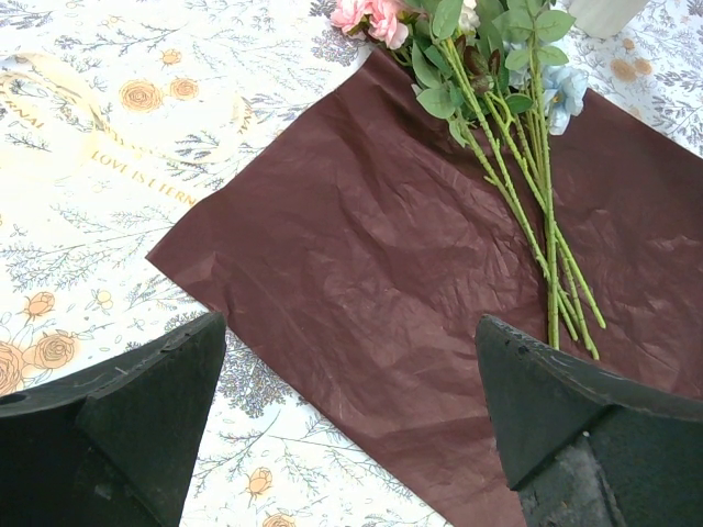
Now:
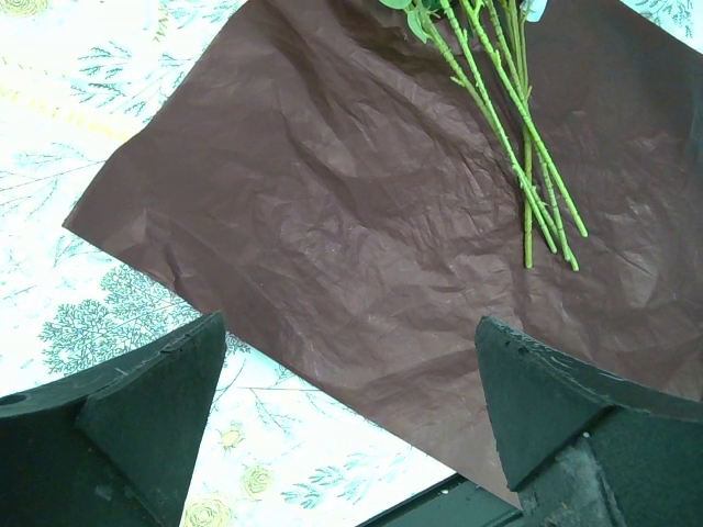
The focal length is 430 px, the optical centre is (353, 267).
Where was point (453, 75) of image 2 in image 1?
[486, 174]
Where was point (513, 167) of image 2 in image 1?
[537, 257]
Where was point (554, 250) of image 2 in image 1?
[575, 338]
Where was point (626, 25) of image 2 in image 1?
[643, 141]
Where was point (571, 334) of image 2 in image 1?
hidden
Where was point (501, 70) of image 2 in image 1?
[527, 174]
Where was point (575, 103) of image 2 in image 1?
[596, 205]
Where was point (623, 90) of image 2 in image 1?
[641, 196]
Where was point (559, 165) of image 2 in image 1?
[583, 256]
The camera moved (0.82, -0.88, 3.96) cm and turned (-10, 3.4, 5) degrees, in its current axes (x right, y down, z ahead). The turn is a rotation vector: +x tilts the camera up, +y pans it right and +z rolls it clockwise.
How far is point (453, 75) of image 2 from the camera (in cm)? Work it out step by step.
Match in image 1: (486, 174)
Lens distortion: small
Without the rotation = (486, 174) rotated by (10, -3.4, -5) degrees = (453, 83)
Parallax in y = 83 - 75 = 8 px, too small to triangulate
Depth by eye ≈ 40.3 cm
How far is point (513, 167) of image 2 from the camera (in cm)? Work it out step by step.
Match in image 1: (537, 257)
Lens distortion: small
Without the rotation = (537, 257) rotated by (10, -3.4, -5) degrees = (506, 167)
Parallax in x = 506 - 513 = -7 px, too small to triangulate
Depth by eye ≈ 39.0 cm
